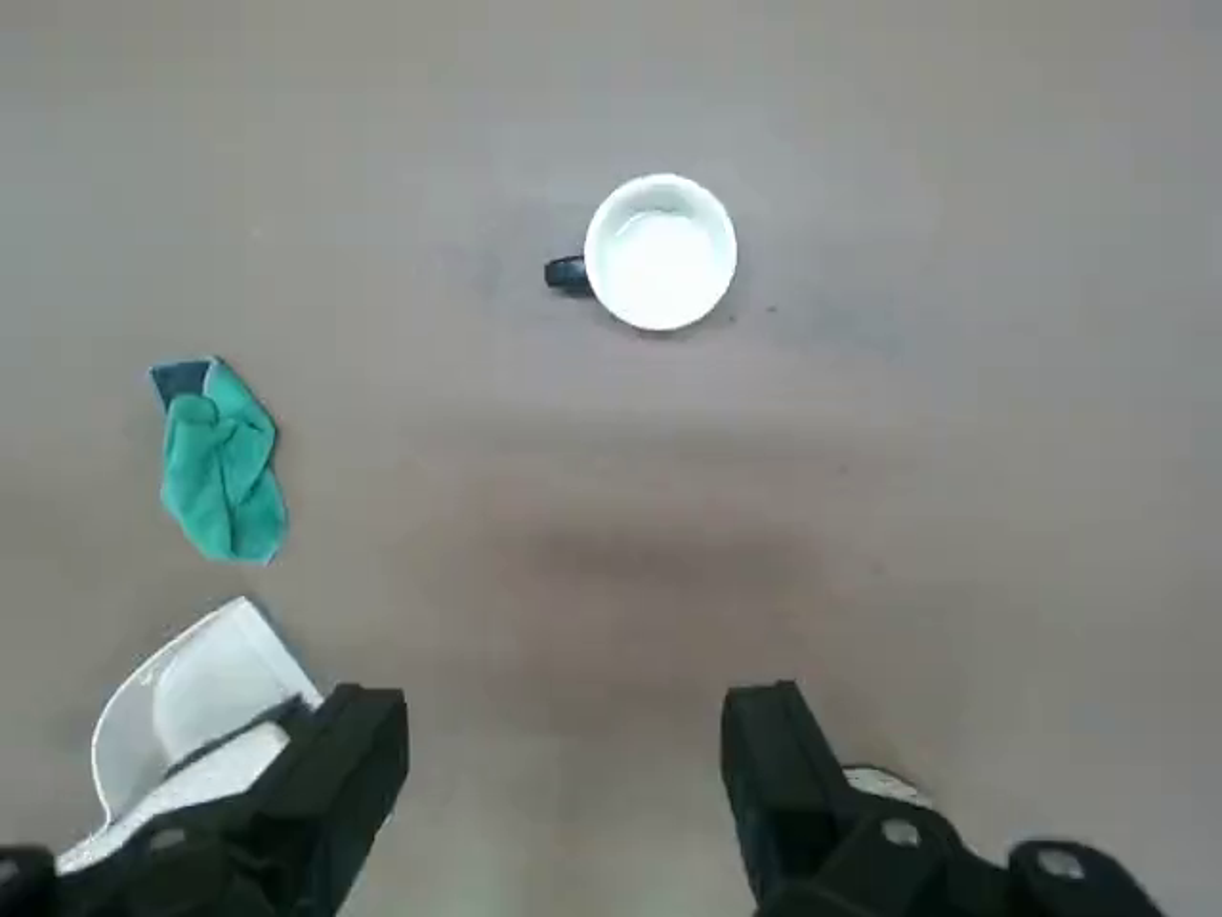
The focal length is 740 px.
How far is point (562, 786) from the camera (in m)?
0.64
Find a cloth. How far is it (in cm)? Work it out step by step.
Location: (222, 463)
Opposite edges: (208, 360), (230, 561)
Size in the image = √((230 - 208)² + (561 - 360)²) = 202 px
Physical size ≈ 15.7 cm
Depth = focal length · physical size / size in the image = 740 · 15.7 / 202 = 57.5 cm
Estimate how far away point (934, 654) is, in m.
0.61
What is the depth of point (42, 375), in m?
0.58
